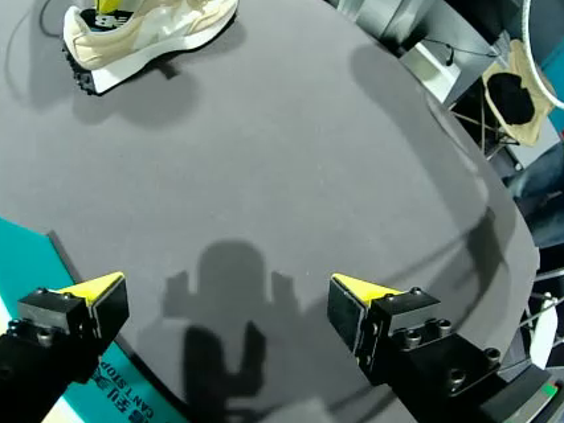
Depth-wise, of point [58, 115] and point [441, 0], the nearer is point [58, 115].
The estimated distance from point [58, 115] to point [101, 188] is 137mm.
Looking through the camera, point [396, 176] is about 368mm away.
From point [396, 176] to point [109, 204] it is 367mm.
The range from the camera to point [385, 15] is 670mm.
